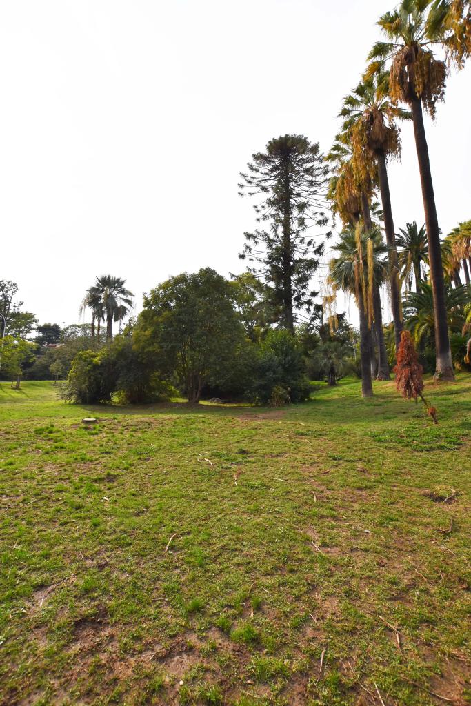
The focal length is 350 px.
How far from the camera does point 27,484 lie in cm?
583

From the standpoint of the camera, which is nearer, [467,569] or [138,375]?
[467,569]

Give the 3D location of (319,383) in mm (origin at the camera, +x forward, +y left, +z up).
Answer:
(32125, -7716, -2814)

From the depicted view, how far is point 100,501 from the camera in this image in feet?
17.6

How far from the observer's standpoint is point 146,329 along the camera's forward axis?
1759 cm

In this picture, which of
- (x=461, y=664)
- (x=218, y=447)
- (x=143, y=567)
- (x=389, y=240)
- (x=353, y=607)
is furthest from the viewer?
(x=389, y=240)

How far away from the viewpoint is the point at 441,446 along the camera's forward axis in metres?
7.65

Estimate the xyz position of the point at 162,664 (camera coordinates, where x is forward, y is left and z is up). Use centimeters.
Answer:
(268, 56, -239)

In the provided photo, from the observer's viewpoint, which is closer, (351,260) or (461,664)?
(461,664)

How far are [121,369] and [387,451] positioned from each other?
1478 centimetres

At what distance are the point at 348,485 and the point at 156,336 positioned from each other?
1326 centimetres

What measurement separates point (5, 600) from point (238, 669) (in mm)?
2308

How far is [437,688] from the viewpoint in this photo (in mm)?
2420

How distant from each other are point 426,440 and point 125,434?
7.68 m

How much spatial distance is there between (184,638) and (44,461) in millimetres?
5319

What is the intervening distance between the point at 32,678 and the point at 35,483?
380cm

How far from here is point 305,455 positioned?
7.63 meters

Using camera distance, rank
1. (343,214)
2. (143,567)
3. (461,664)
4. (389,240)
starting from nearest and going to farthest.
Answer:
1. (461,664)
2. (143,567)
3. (389,240)
4. (343,214)

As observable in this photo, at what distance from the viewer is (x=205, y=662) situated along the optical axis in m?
2.69

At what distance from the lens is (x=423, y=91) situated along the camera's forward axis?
49.9 ft

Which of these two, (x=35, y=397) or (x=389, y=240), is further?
(x=35, y=397)

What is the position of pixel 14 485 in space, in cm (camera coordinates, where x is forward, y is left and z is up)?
(579, 364, -218)

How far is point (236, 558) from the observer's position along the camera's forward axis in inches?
154
